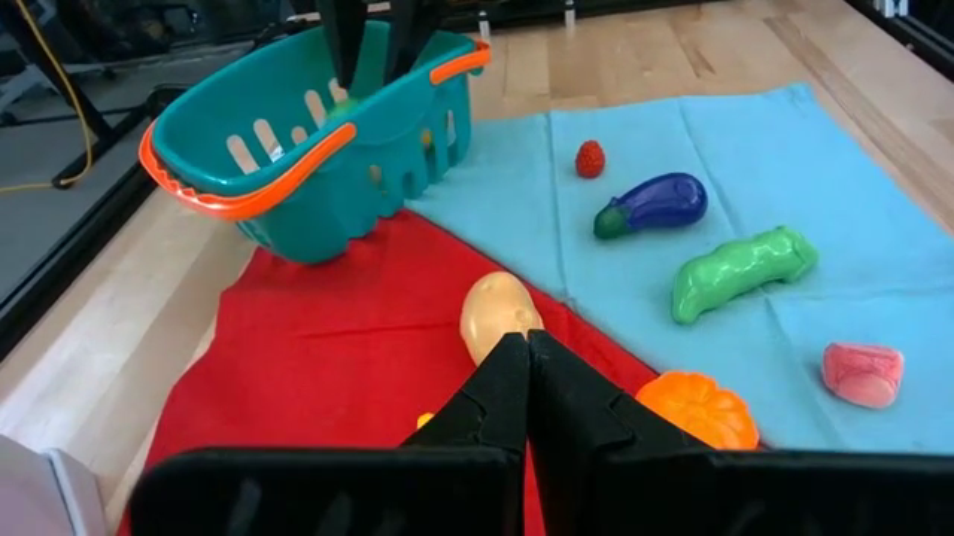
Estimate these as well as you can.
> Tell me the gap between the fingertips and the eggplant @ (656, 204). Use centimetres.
It measures 22.9cm.
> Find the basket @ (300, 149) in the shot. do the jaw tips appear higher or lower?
In the shot, the jaw tips appear lower than the basket @ (300, 149).
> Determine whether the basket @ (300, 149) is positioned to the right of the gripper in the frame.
no
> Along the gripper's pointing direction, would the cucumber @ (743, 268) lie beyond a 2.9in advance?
yes
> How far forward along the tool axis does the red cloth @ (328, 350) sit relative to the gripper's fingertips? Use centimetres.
I'd say 15.5cm.
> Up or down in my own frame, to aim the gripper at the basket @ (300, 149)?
Move up.
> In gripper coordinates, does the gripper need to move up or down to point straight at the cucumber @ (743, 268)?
It's down.
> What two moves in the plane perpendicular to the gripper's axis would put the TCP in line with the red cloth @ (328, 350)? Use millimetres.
Go 101mm to the left and 85mm down.
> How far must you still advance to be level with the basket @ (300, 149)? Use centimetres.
I'd say 17.5cm.
